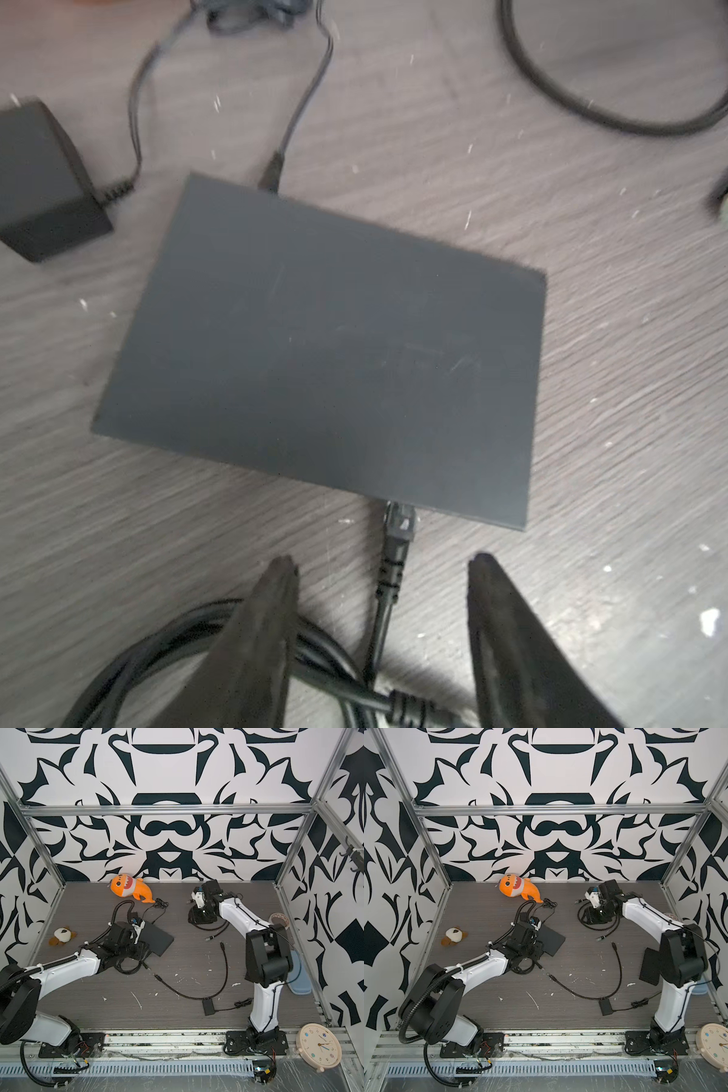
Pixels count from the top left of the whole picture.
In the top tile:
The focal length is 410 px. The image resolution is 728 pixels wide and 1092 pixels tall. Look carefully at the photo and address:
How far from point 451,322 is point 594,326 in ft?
0.296

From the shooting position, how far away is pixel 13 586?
15.2 cm

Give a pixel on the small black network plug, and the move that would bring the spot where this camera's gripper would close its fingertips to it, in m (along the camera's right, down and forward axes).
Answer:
(399, 520), offset (0.011, 0.007, 0.059)

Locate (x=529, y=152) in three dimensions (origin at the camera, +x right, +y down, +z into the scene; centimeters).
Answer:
(9.5, -11.3, 22.4)

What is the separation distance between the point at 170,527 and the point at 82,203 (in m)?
0.123

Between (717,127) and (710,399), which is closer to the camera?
(710,399)

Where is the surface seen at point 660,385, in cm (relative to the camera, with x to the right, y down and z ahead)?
(14.9, 1.0, 20.0)

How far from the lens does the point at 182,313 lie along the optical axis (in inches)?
6.07

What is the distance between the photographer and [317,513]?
0.550 ft

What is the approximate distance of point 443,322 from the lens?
16.6cm

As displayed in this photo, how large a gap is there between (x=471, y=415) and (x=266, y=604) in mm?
103

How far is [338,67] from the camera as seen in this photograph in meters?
0.222

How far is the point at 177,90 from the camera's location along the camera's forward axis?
206 millimetres

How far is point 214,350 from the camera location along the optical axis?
15.3 cm

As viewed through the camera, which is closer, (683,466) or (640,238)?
(683,466)

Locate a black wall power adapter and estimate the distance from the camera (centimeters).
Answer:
(28, 176), 15.9 centimeters

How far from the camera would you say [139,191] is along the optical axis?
19.1 centimetres

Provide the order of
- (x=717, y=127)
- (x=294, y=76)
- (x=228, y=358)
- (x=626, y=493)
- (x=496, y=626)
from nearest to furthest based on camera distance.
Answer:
(x=496, y=626)
(x=228, y=358)
(x=626, y=493)
(x=294, y=76)
(x=717, y=127)

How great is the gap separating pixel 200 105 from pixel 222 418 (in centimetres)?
15.6
